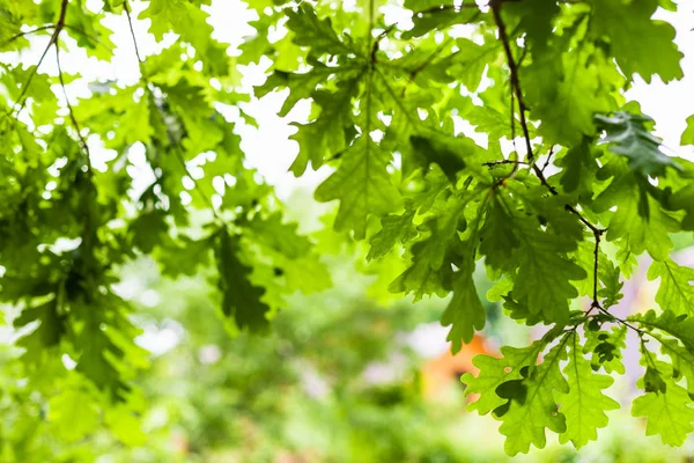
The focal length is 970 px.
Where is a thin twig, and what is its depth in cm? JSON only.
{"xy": [73, 115], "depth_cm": 93.9}
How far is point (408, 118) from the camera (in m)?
0.675
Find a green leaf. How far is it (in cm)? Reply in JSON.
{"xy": [534, 404], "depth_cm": 73.7}
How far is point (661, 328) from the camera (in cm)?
71.3
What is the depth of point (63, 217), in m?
0.968
